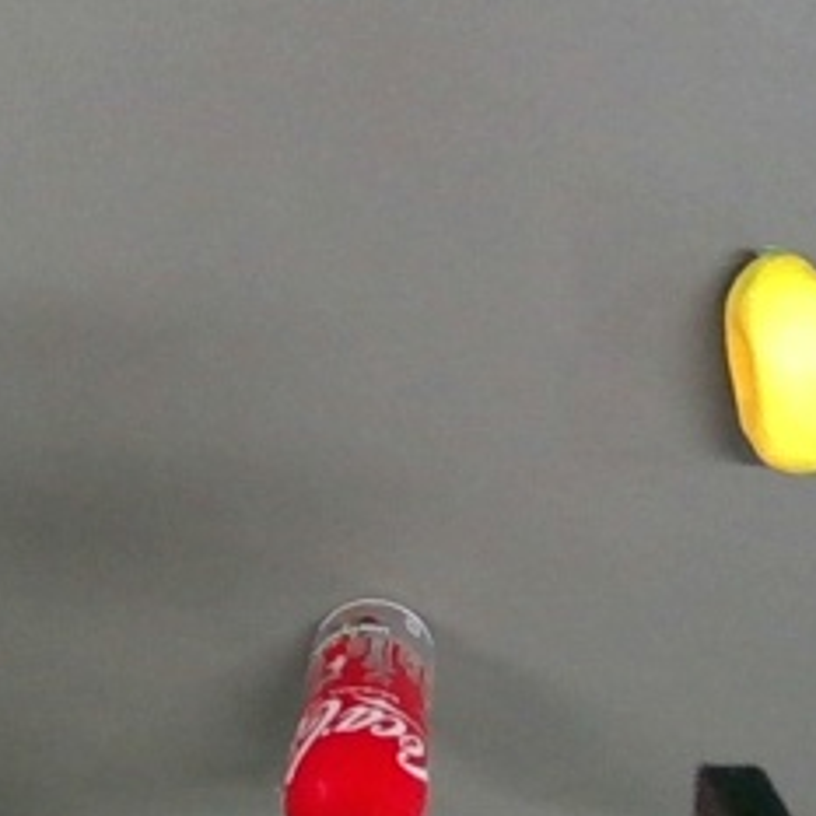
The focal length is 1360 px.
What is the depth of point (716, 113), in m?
0.526
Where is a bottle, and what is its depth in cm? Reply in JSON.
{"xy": [355, 793], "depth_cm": 46.7}
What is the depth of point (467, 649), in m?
0.591
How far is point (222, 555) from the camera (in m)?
0.584
